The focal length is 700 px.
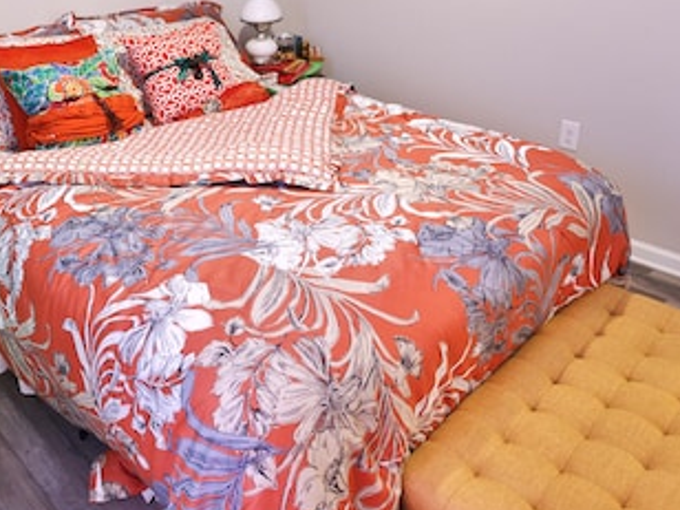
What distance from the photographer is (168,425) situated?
128 centimetres

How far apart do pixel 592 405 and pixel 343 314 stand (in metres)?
0.57

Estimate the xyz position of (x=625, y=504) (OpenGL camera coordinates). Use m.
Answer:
(0.48, -0.42, -1.35)

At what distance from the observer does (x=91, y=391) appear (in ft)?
4.83

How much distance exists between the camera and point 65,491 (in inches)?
70.5

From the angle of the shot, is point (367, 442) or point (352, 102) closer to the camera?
point (367, 442)

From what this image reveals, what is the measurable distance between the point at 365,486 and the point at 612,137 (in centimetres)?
204

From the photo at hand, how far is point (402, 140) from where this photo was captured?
2209 millimetres

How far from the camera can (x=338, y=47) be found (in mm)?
3547

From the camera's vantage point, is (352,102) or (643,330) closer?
(643,330)

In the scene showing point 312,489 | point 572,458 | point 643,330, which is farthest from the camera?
point 643,330

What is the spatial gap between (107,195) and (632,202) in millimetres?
2059

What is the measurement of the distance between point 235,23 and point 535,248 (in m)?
2.19

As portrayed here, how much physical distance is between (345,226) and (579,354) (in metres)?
0.61

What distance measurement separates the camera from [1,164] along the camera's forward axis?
6.25 feet

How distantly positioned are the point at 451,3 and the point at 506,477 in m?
2.26

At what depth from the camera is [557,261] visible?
1.78 meters

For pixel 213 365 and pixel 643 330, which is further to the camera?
pixel 643 330

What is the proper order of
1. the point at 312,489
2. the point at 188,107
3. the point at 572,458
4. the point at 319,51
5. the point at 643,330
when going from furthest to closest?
the point at 319,51 → the point at 188,107 → the point at 643,330 → the point at 572,458 → the point at 312,489

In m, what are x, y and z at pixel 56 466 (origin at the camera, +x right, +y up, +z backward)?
(-0.77, -0.57, -1.86)

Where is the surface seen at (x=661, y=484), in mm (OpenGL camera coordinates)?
(551, -395, -1374)

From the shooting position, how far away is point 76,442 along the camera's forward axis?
1.94m

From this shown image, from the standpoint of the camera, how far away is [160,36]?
249 centimetres
